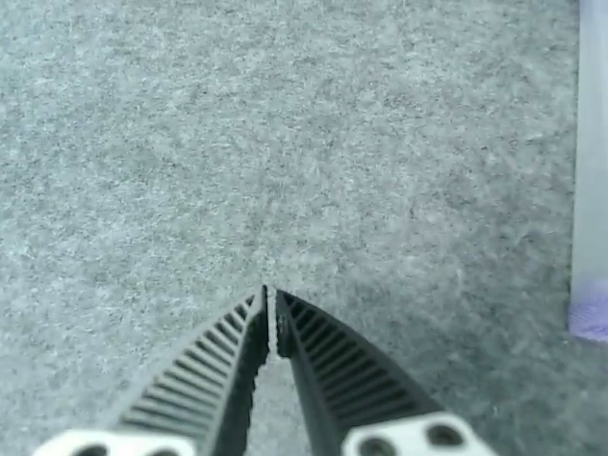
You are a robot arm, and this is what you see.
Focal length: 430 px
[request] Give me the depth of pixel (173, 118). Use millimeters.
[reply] Approx. 221 millimeters.
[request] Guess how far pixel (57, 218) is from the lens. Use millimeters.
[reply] Approx. 205 millimeters.
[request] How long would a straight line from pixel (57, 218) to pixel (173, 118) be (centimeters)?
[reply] Approx. 7.3 centimeters.
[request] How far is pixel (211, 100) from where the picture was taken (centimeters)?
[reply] Approx. 22.4 centimeters.
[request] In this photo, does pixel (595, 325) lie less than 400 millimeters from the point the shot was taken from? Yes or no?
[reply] Yes.
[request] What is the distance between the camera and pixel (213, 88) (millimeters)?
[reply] Approx. 226 millimeters.
